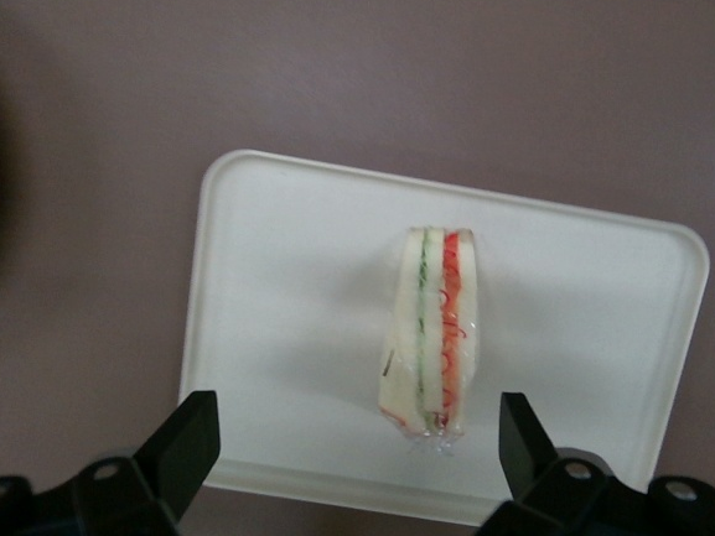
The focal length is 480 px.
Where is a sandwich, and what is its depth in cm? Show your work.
Pixel: (434, 327)
Endpoints: (419, 438), (445, 229)
Size in pixels = √((445 − 419)² + (438 − 229)²) = 211 px
Actual size ≈ 14.7 cm
Distance = focal length × actual size ÷ size in pixels = 480 × 14.7 ÷ 211 = 33.4 cm
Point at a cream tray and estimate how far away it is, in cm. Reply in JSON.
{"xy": [291, 312], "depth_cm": 36.7}
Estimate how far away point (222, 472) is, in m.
0.38
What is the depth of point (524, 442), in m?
0.12
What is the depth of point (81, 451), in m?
0.38
